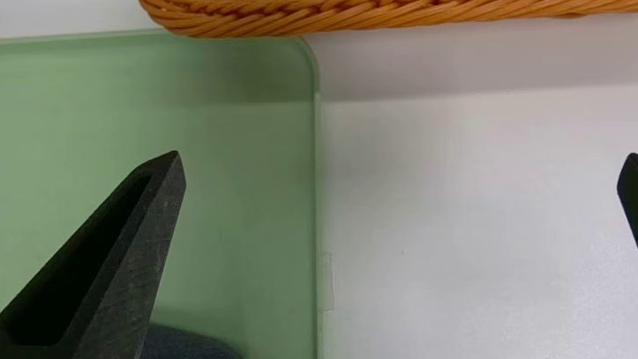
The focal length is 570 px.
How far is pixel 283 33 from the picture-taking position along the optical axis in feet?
0.809

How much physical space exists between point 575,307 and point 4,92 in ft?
1.145

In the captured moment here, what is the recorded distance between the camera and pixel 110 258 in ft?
0.290

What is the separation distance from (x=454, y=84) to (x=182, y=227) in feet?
0.560

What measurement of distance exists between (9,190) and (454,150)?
259 mm

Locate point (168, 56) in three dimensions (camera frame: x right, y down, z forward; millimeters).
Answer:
(-87, -71, 342)

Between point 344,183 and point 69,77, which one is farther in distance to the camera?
point 69,77

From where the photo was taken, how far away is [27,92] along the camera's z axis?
0.353 m

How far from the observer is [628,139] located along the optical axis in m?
0.294

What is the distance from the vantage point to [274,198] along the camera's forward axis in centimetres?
31.8

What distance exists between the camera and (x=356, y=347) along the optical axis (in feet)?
0.984

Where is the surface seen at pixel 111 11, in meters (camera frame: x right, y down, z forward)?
(-0.124, -0.101, 0.354)

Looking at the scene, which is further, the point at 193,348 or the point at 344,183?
the point at 344,183

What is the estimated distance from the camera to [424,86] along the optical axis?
0.317 meters

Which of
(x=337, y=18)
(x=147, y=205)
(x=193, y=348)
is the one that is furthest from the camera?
(x=193, y=348)

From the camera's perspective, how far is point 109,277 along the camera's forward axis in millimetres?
84

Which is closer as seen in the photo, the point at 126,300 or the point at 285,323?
the point at 126,300

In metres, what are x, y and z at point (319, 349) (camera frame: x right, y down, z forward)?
(0.001, 0.090, 0.299)

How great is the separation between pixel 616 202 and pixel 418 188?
0.338ft

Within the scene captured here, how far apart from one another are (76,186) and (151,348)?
4.57 inches

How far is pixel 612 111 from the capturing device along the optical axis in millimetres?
297

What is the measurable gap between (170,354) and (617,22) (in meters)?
0.289

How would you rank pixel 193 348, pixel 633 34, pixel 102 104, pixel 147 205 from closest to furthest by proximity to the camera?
pixel 147 205 < pixel 193 348 < pixel 633 34 < pixel 102 104
